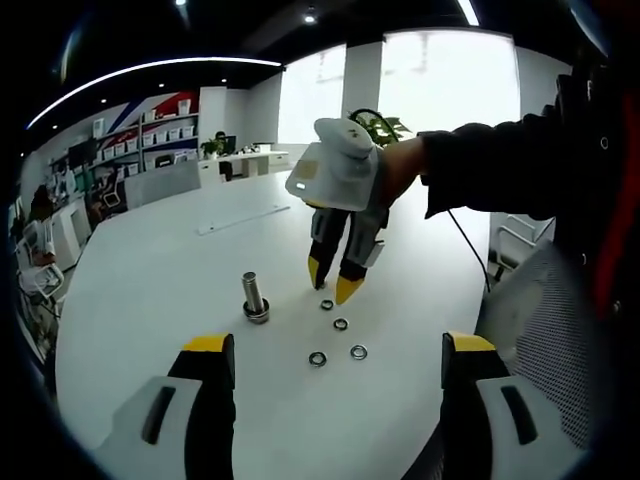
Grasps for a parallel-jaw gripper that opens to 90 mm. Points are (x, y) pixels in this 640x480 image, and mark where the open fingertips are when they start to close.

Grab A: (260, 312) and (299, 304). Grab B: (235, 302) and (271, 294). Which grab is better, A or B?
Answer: B

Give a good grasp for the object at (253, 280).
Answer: [[236, 308], [271, 286]]

